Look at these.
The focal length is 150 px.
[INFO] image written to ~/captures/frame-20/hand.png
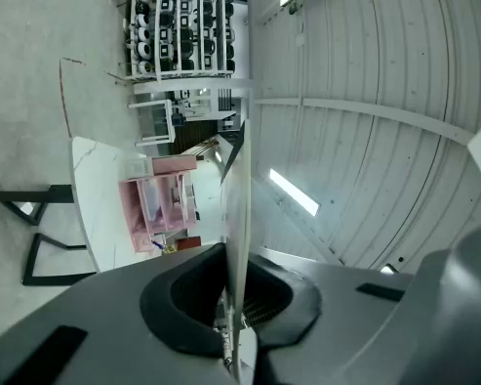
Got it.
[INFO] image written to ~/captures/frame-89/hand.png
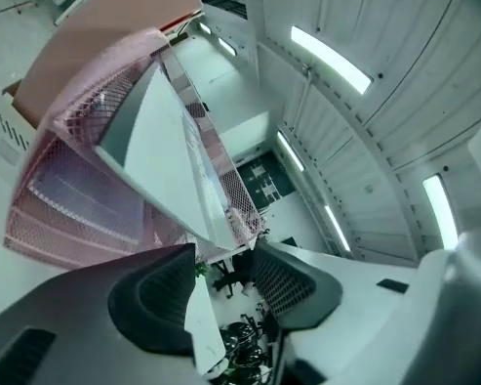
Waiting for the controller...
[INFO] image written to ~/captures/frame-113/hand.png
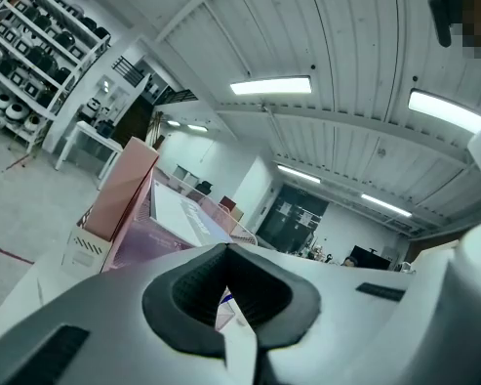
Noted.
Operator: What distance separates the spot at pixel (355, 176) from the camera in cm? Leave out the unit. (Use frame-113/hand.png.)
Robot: 303
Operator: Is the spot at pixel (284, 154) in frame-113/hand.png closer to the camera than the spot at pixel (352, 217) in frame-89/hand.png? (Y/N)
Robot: N
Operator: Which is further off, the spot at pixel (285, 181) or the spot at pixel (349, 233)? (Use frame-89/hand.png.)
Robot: spot at pixel (285, 181)
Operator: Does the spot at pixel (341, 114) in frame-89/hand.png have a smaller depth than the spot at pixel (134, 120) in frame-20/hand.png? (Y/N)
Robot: Y
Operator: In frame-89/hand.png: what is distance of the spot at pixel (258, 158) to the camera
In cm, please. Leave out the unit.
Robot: 479
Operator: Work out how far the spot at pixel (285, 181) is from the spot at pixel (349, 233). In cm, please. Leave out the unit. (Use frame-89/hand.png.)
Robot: 230
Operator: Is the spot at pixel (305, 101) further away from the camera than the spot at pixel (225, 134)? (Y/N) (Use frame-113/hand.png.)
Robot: N
